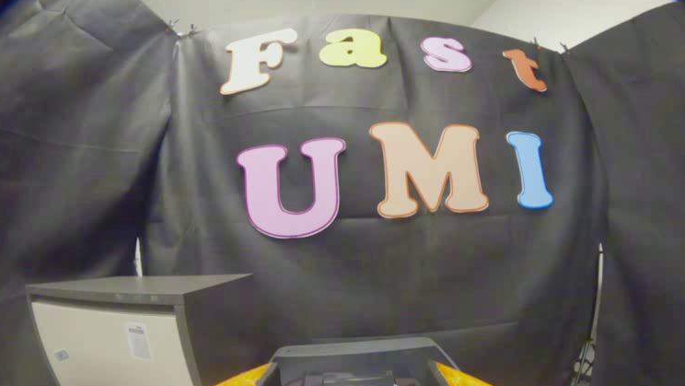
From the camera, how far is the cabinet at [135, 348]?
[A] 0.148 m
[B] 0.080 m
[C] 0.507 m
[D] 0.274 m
D

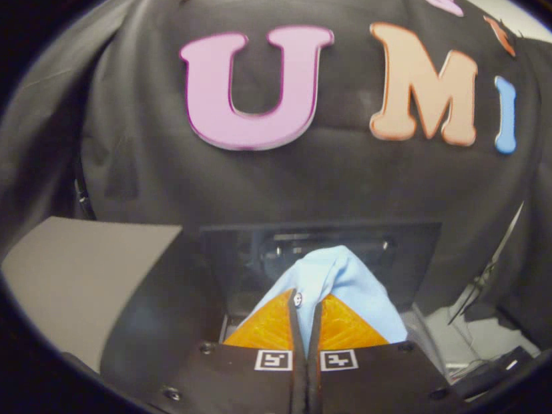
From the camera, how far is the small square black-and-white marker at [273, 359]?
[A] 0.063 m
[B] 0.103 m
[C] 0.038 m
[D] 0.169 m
A

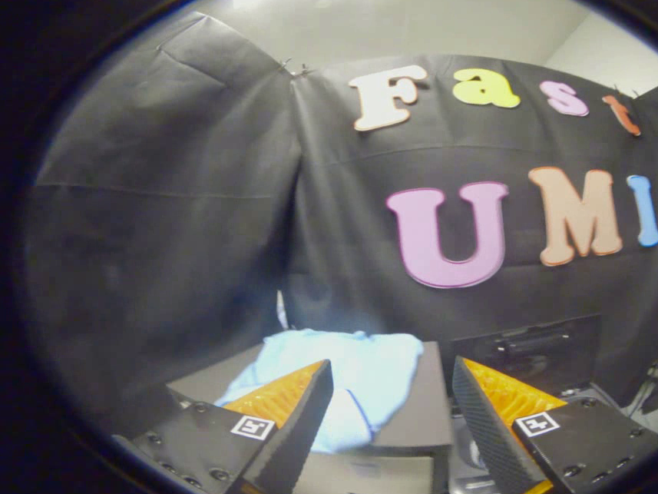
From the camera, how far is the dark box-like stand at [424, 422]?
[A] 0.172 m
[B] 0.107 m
A

